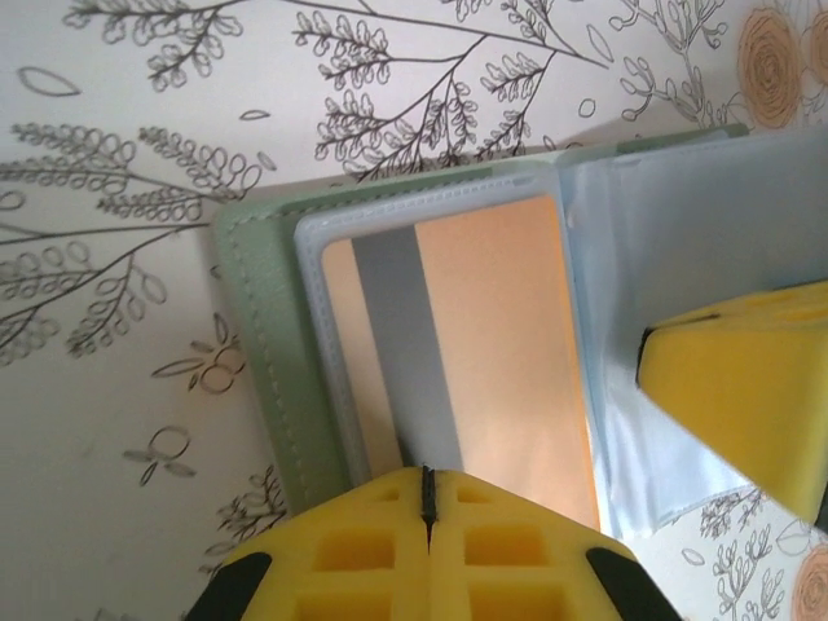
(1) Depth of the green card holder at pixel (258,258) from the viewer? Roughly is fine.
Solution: approximately 89mm
